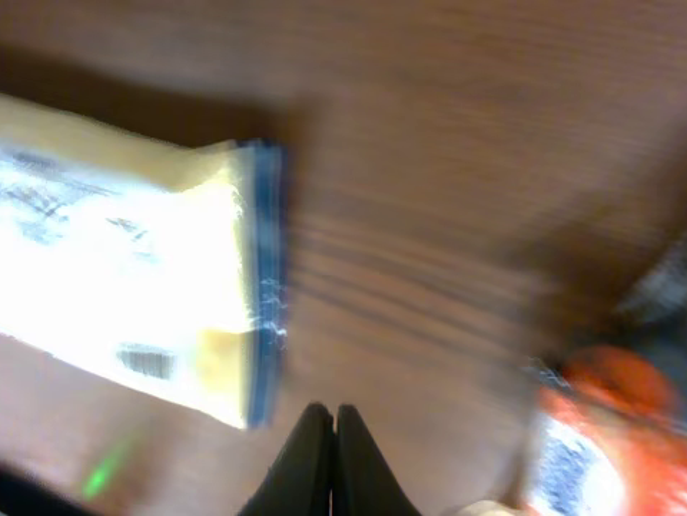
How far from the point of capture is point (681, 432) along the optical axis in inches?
4.48

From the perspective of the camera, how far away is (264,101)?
148mm

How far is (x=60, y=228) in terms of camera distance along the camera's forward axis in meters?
0.159

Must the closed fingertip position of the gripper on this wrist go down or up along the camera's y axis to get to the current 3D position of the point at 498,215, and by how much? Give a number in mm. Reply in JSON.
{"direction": "up", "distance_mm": 47}

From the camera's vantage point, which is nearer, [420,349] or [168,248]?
[168,248]

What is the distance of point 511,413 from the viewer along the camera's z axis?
0.574 feet

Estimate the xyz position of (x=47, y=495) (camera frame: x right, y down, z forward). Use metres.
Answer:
(-0.271, 0.217, 0.414)

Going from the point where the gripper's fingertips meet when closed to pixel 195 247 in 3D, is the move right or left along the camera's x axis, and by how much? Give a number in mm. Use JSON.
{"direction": "left", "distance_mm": 46}

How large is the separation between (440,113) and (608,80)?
0.041 m

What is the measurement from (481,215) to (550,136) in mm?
29

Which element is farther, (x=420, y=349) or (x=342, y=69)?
(x=420, y=349)

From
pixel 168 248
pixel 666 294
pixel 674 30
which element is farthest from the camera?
pixel 168 248

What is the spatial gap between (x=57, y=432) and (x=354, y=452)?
0.353 meters

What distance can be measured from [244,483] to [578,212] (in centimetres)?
23.9

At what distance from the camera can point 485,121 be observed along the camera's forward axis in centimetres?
12.8

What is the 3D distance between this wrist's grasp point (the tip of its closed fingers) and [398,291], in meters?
0.078

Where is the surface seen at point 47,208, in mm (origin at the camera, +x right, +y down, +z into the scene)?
(-102, -17, 156)

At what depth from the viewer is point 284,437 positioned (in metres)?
0.235

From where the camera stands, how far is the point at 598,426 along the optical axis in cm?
12.8

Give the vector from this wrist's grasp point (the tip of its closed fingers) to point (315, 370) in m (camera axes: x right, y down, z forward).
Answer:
(-0.009, 0.014, 0.107)

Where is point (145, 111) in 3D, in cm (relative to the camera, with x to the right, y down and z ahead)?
(-7.2, -5.3, 16.6)

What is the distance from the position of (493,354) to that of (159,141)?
0.472 ft

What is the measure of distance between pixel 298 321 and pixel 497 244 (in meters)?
0.086

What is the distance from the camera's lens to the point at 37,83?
0.583ft

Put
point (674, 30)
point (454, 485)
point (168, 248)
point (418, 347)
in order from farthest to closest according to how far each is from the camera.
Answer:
point (454, 485)
point (418, 347)
point (168, 248)
point (674, 30)

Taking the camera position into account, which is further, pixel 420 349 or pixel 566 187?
pixel 420 349

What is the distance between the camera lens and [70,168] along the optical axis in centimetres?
14.6
